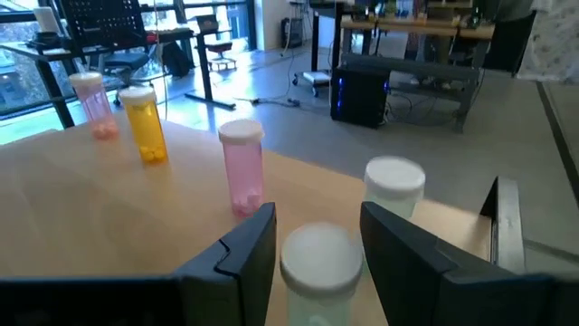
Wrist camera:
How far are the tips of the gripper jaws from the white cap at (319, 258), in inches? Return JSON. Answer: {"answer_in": 0.9}
